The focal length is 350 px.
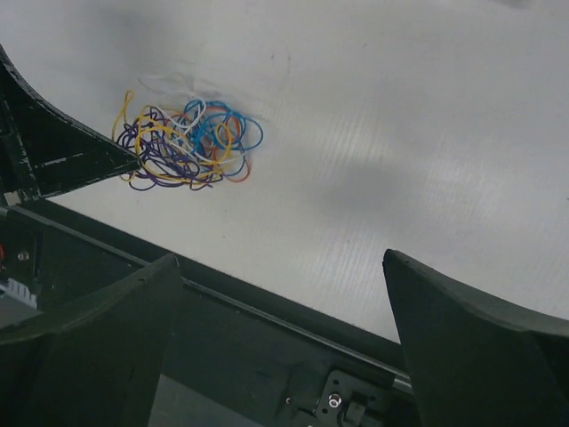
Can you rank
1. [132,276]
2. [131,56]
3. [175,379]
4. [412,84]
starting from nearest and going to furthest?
[132,276]
[412,84]
[131,56]
[175,379]

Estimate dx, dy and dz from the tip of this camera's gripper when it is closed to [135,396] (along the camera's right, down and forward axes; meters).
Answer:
(-0.043, 0.036, -0.047)

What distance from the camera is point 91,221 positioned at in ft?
1.45

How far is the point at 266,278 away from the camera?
38.8 centimetres

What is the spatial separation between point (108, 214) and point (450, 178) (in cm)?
39.0

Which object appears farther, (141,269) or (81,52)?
(81,52)

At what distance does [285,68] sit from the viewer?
1.119 feet

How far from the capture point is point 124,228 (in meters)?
0.43

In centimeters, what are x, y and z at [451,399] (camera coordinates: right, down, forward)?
(4.5, 4.9, 9.0)

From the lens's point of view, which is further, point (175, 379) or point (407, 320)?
point (175, 379)

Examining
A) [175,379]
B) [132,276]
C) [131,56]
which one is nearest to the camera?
[132,276]

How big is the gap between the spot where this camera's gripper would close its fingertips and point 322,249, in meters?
0.22

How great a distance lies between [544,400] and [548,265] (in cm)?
32.1

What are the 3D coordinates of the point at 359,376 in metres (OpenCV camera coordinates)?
(0.082, 0.171, 0.367)

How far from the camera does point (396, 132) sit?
1.068ft

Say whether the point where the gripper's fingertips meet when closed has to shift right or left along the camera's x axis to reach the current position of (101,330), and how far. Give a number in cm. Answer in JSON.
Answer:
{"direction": "left", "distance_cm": 4.3}

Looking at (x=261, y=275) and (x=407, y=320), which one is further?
(x=261, y=275)

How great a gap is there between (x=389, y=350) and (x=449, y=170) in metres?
0.20

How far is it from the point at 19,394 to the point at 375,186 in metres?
0.32

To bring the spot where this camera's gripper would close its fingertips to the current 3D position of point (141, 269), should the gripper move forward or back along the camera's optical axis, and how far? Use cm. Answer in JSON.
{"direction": "back", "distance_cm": 2.8}

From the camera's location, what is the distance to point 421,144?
32.2 centimetres

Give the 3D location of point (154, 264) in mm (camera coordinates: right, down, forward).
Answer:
(-48, 18, 128)

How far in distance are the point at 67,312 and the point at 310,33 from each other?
1.064ft

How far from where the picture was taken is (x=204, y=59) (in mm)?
360

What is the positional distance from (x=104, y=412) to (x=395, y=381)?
34.7 centimetres

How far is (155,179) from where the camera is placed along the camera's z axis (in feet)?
1.31

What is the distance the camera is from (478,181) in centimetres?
31.5
